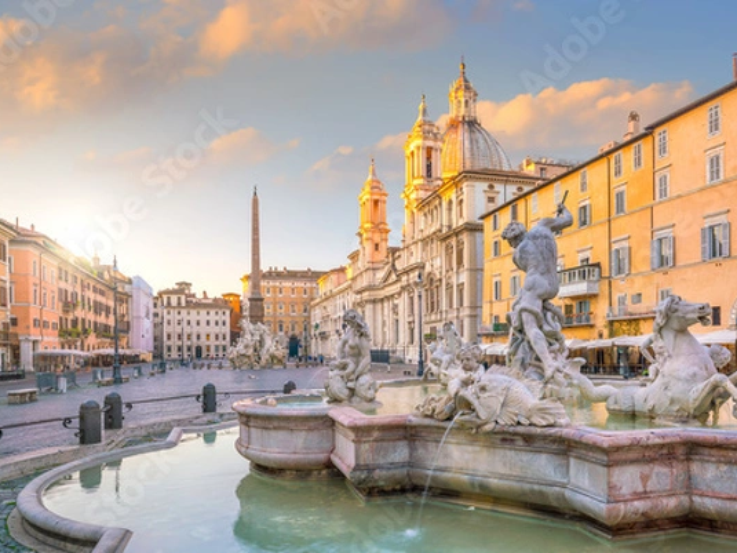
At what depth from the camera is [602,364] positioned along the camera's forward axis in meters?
32.4

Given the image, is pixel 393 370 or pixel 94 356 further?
pixel 94 356

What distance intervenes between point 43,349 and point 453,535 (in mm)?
52534

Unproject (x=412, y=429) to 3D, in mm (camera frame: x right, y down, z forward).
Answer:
(452, 1567, 6322)

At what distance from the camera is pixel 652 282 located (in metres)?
30.7

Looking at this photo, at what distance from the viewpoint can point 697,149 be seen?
91.6 feet

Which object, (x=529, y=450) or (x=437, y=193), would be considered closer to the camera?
(x=529, y=450)

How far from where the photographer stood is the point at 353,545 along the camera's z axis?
5294 millimetres

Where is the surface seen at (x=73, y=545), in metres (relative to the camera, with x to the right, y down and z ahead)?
(-2.63, 2.40, 5.52)

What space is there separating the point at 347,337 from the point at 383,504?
8.06 ft

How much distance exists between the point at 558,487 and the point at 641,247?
29511 millimetres

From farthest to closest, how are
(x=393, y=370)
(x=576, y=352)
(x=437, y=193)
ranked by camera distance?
(x=437, y=193)
(x=393, y=370)
(x=576, y=352)

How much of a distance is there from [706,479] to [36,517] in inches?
238

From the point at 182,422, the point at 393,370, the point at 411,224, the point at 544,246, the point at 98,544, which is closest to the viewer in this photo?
the point at 98,544

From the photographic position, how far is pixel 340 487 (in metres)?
7.05

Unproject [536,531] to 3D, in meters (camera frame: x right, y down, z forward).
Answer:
(1.48, 2.24, 5.41)

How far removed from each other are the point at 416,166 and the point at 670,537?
2789 inches

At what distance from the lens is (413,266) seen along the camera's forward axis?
217ft

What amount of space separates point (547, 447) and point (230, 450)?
614 cm

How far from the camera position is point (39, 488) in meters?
7.18

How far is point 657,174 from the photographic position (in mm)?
30731

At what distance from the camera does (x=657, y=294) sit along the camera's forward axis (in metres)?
30.3

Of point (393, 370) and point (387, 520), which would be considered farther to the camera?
point (393, 370)
